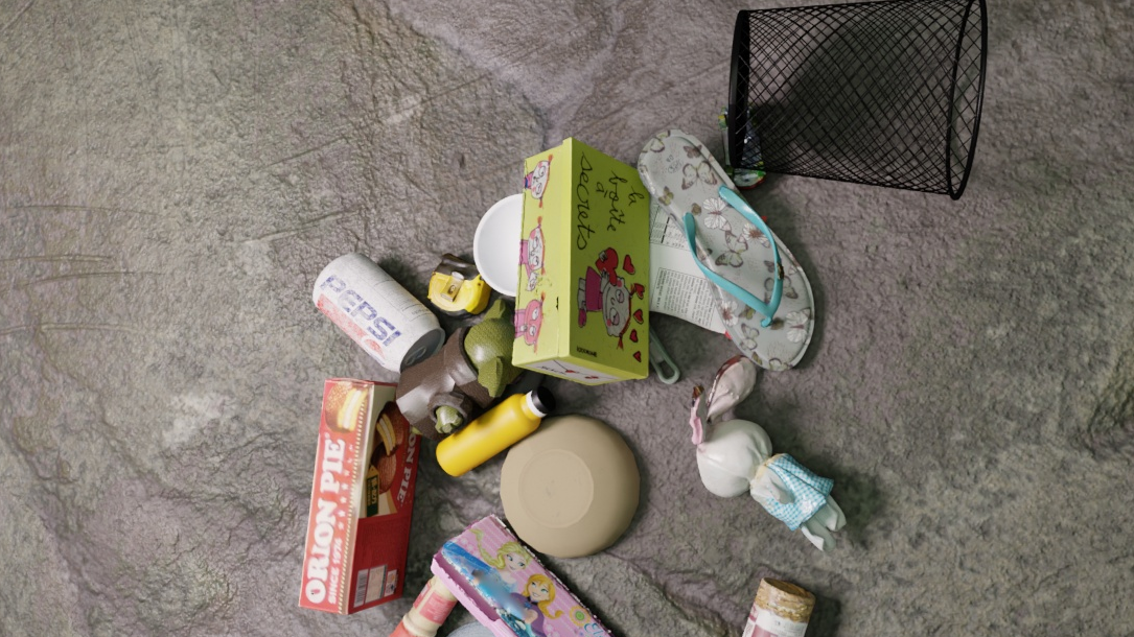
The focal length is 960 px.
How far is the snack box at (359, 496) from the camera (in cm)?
101.5
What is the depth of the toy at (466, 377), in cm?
99.6
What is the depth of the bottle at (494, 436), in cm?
100.3
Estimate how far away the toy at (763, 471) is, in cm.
94.4
